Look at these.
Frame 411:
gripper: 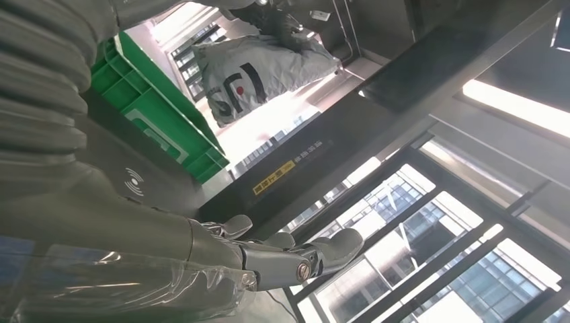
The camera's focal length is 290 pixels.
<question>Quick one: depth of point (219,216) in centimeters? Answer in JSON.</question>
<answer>{"estimate_cm": 56.1}</answer>
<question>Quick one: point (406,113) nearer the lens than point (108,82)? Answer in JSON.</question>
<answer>{"estimate": true}</answer>
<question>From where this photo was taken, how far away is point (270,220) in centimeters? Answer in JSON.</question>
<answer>{"estimate_cm": 49.8}</answer>
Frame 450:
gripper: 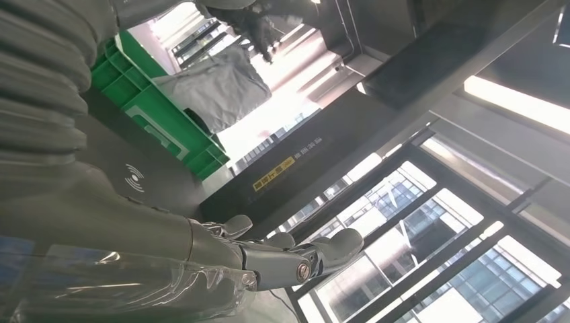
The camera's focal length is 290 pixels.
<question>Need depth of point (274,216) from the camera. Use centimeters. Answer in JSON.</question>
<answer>{"estimate_cm": 50.1}</answer>
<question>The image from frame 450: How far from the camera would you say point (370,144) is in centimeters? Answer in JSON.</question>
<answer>{"estimate_cm": 49.3}</answer>
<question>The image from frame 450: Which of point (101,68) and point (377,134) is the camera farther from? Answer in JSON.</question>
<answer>{"estimate": "point (101,68)"}</answer>
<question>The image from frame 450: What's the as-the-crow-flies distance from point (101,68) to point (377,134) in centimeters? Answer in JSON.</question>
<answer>{"estimate_cm": 53.9}</answer>
